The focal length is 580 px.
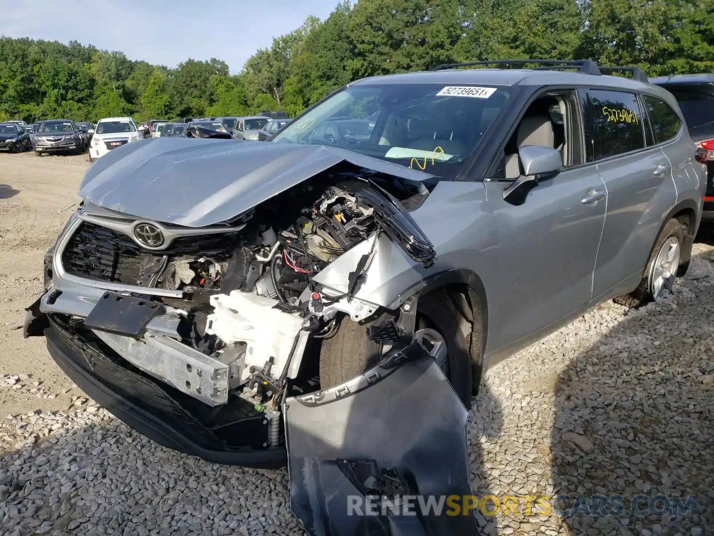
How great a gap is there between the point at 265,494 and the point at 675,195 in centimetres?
399

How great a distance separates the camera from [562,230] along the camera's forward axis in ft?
11.3

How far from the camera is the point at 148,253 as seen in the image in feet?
9.75

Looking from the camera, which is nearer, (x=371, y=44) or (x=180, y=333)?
(x=180, y=333)

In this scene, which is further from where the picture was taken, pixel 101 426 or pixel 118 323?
pixel 101 426

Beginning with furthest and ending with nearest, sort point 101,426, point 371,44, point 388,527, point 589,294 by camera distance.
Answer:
1. point 371,44
2. point 589,294
3. point 101,426
4. point 388,527

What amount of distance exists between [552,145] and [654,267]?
1.87 metres

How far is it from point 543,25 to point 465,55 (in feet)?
31.0

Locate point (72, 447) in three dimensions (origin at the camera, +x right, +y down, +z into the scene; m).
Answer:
(-1.48, 0.94, 3.02)

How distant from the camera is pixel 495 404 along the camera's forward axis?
358 cm

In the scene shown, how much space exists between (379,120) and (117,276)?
1.82m

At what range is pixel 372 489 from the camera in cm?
228

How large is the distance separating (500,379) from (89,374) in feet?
8.26

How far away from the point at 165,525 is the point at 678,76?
8.55 metres

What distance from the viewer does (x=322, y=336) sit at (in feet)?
8.28

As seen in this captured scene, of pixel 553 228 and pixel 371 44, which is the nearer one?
pixel 553 228

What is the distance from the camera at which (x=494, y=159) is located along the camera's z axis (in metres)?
3.14

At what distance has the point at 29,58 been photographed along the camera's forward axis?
60.0 metres

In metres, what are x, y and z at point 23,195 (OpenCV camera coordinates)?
(-7.55, -1.64, 13.12)

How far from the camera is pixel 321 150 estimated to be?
2.73m

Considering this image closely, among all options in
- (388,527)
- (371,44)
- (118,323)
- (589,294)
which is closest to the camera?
(388,527)

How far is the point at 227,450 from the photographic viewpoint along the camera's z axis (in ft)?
7.79

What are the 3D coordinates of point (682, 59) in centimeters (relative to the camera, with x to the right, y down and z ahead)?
(1501, -961, 2673)
